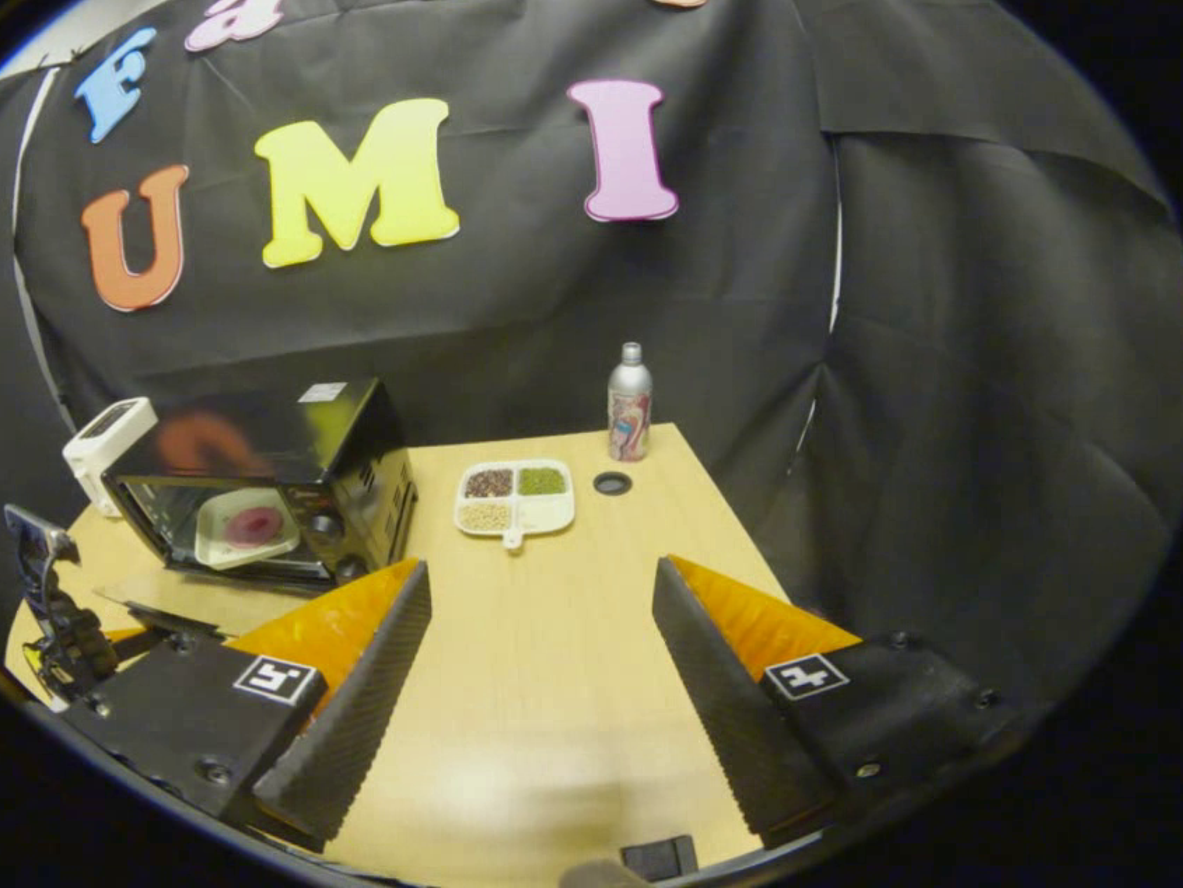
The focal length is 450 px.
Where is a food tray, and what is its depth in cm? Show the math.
Position in the image: (539, 514)
Opposite edges: (452, 508), (573, 501)
Apparent size = √((573 - 452)² + (508 - 501)²) = 121 px
Physical size ≈ 16.0 cm
Depth = focal length · physical size / apparent size = 450 · 16.0 / 121 = 59.5 cm
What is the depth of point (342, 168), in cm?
61.1
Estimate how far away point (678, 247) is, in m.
0.711
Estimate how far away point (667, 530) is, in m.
0.513
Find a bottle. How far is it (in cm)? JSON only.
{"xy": [633, 385], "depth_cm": 60.4}
